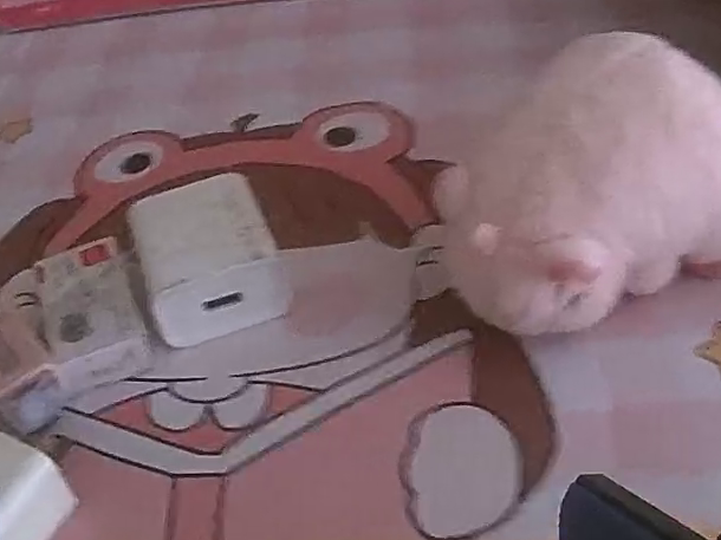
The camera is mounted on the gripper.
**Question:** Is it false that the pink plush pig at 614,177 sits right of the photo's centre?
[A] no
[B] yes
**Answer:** [A] no

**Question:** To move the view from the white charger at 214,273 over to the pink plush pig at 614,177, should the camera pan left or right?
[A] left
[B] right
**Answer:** [B] right

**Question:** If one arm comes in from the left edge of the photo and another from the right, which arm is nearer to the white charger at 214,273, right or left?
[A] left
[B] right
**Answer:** [A] left

